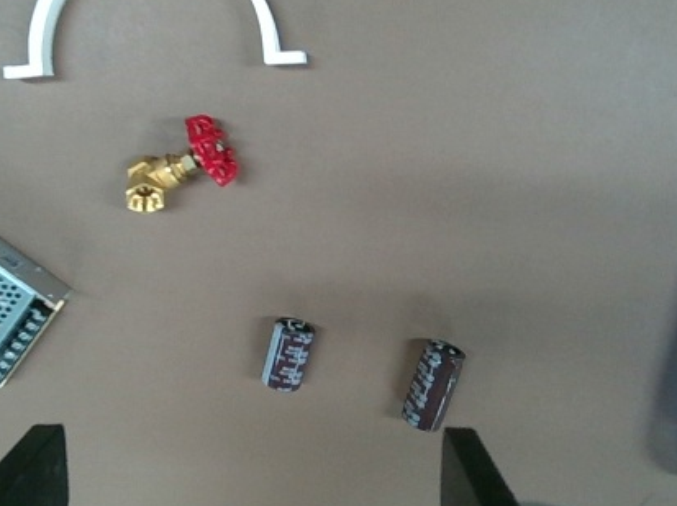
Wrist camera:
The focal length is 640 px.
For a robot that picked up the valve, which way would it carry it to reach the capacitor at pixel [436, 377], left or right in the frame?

right

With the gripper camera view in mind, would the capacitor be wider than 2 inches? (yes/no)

no

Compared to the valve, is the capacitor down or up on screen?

down

